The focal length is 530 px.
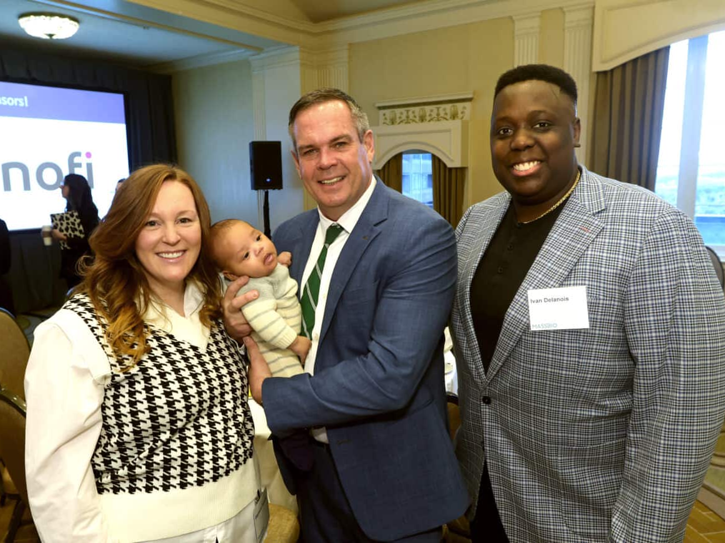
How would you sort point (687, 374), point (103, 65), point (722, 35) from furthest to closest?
point (103, 65)
point (722, 35)
point (687, 374)

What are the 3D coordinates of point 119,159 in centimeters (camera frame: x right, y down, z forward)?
(-380, -176, 825)

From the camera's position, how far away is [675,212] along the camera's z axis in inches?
46.7

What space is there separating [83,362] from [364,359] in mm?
616

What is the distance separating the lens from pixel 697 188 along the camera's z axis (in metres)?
5.23

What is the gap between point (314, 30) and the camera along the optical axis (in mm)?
7035

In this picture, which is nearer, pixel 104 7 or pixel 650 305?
pixel 650 305

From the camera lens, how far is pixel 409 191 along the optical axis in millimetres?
6691

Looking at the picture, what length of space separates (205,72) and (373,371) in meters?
8.18

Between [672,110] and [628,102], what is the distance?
524 millimetres

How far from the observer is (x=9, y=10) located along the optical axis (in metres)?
5.80

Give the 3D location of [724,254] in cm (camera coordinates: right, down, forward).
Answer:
(352, -16, 512)

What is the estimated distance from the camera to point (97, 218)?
581 cm

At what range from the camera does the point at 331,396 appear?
4.07 feet

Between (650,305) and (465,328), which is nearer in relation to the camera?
(650,305)

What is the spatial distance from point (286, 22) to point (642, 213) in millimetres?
6472

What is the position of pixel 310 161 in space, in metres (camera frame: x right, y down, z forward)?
(-0.14, -0.31, 1.47)

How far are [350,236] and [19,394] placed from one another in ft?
6.57

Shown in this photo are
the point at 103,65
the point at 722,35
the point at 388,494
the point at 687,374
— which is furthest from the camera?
the point at 103,65

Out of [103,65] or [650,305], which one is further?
[103,65]

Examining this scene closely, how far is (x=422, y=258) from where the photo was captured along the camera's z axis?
4.23ft

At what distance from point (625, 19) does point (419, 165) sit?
258cm

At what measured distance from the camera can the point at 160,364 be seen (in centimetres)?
123
